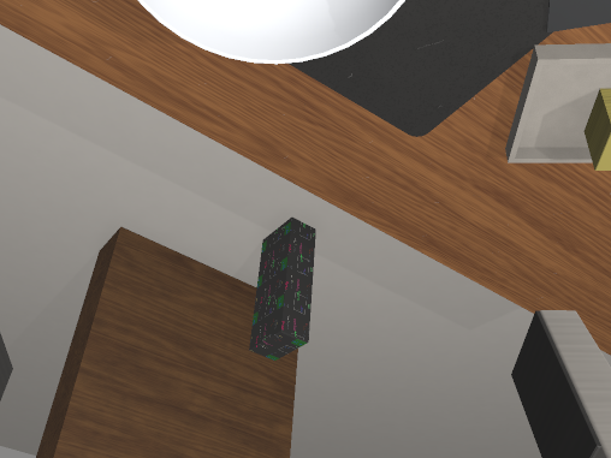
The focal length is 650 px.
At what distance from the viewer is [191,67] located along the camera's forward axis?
0.519m

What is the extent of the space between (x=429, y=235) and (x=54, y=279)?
212.2 cm

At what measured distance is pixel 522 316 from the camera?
2463 millimetres

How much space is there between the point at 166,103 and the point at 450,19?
0.781ft

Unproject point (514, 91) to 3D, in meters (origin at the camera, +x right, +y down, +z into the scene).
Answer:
(0.162, -0.107, 0.523)

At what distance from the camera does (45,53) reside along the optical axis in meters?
1.610

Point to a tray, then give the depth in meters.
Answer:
(577,84), 0.511 meters

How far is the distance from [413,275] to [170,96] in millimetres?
1840

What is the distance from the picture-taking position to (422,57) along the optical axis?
0.500m

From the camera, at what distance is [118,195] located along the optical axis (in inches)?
80.34

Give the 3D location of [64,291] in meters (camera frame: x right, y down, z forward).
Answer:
(-0.970, 0.251, 2.541)

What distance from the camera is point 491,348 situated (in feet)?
8.751

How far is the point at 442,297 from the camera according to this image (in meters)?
2.395

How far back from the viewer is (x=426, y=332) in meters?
2.603

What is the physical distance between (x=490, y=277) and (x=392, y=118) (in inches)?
10.29
